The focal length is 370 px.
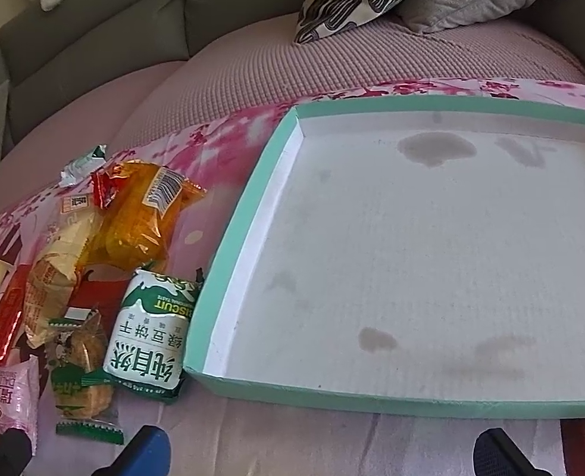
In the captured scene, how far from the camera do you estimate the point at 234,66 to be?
50.1 centimetres

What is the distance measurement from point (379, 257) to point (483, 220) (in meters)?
0.07

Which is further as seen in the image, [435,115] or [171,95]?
[171,95]

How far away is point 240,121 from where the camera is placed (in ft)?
1.22

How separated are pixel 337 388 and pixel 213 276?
8.4 cm

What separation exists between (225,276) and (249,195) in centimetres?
5.9

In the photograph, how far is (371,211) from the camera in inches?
8.87

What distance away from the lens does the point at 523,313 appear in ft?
0.49

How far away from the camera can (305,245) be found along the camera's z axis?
0.721 ft

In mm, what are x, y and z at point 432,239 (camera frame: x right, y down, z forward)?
(79, -1, 197)

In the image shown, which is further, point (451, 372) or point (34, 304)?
point (34, 304)

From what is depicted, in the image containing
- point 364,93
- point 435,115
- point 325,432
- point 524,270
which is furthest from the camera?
point 364,93

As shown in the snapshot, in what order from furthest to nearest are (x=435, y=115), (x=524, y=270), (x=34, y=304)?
1. (x=435, y=115)
2. (x=34, y=304)
3. (x=524, y=270)

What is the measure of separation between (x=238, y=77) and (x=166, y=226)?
308mm

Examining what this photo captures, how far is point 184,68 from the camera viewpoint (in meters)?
0.68

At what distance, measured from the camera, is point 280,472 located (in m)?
0.13

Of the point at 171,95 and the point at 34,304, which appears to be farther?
the point at 171,95

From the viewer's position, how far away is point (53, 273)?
20.8cm

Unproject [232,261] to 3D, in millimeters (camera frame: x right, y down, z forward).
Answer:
(-33, 12, 202)

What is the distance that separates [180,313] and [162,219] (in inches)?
3.30

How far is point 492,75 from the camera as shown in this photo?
35.2cm

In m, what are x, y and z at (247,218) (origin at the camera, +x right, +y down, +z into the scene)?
(-0.027, -0.012, 0.222)

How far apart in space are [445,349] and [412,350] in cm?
1.5
